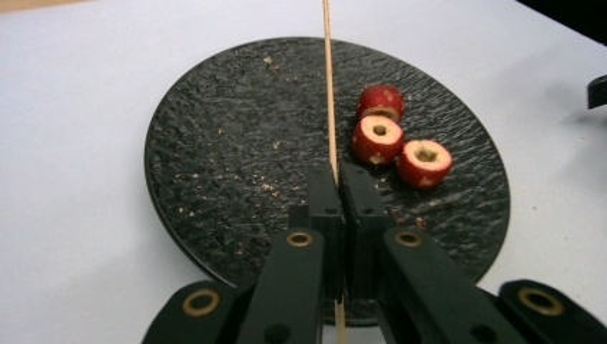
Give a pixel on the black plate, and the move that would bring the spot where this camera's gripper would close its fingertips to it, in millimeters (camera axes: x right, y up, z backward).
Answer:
[215,144], offset (-60, 24, -64)

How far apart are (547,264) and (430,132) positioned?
0.102 meters

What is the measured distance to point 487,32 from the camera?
0.345m

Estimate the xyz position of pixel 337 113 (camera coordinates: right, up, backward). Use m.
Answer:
(0.023, 0.040, -0.215)

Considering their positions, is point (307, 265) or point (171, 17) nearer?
point (307, 265)

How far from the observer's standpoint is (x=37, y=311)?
130mm

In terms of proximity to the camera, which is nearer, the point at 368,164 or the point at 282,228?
the point at 282,228

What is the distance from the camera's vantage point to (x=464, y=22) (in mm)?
353

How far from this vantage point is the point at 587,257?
0.183 meters

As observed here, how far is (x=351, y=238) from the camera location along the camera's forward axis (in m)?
0.081

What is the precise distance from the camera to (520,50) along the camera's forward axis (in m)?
0.329

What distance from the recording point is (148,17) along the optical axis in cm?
27.0

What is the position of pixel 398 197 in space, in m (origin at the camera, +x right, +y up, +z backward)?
(0.055, -0.014, -0.180)

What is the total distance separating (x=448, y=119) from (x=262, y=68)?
136 millimetres

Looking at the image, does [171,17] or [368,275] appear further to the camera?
[171,17]

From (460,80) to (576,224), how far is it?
0.146 m

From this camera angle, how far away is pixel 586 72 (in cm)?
31.9

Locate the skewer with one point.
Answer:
(328,86)

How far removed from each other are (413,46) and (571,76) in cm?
16.5
